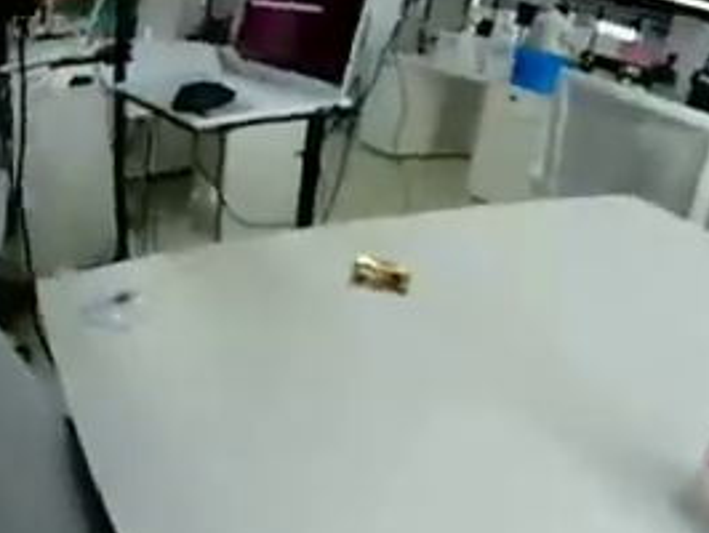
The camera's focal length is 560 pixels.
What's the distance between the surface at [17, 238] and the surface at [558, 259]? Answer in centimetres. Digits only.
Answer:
173
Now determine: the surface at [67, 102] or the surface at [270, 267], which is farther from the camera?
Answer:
surface at [67, 102]
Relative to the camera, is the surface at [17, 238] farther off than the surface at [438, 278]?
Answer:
Yes
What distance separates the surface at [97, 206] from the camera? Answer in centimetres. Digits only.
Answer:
179
